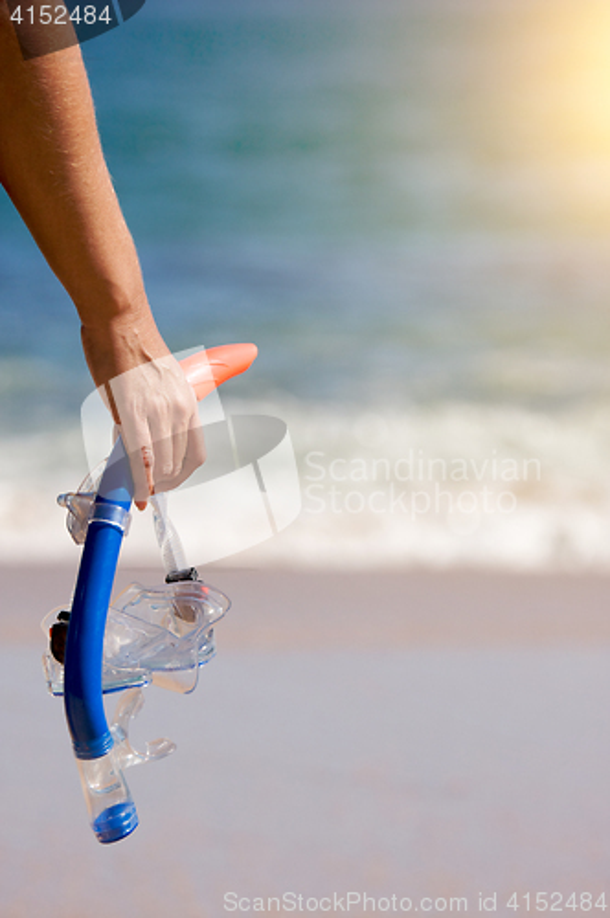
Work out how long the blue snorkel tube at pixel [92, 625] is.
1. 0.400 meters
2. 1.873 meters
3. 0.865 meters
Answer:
1
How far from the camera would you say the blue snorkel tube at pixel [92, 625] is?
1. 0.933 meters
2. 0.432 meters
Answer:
1
